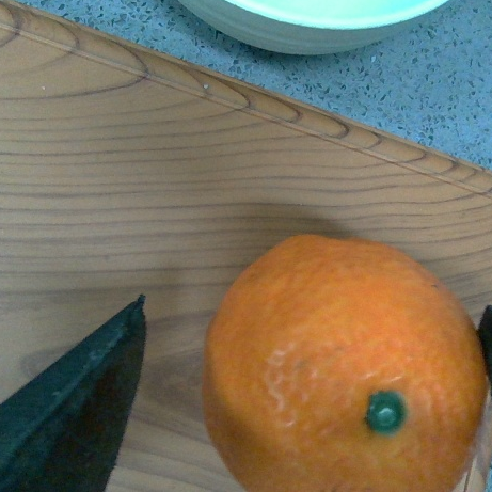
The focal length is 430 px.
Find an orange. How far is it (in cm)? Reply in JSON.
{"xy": [343, 364], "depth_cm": 8.1}
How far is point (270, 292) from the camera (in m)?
0.094
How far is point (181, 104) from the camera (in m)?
0.156
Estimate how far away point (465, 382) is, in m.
0.085
